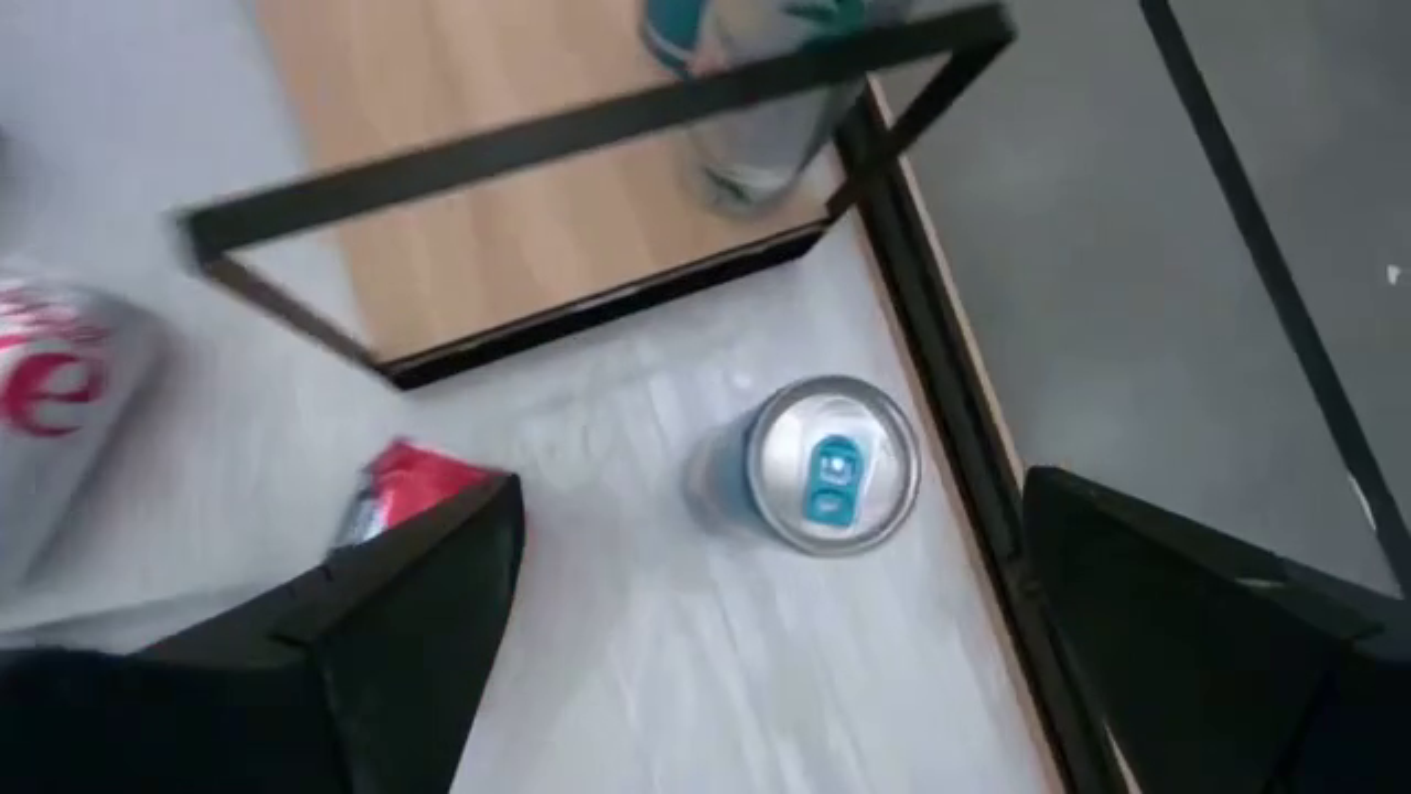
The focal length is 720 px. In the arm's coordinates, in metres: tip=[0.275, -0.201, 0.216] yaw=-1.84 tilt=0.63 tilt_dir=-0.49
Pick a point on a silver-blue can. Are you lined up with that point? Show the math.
Silver-blue can: pixel (832, 468)
Going straight down, the gripper lands at: (646, 557)
Offset right in the picture ≈ 0.040 m
Offset up in the picture ≈ 0.021 m
Picture right, in the arm's axes = (cos(yaw), sin(yaw)) = (cos(-1.84), sin(-1.84)) = (-0.266, -0.964)
Picture up, in the arm's axes = (-sin(yaw), cos(yaw)) = (0.964, -0.266)
Move = offset right * picture right + offset up * picture up = 0.040 * (-0.266, -0.964) + 0.021 * (0.964, -0.266) = (0.010, -0.044) m
New position = tip + move = (0.275, -0.201) + (0.010, -0.044) = (0.285, -0.245) m
Length of the move = sqrt(0.010^2 + (-0.044)^2) = 0.045 m
Lined up (within 0.02 m)? 0.045 >= 0.02, so no
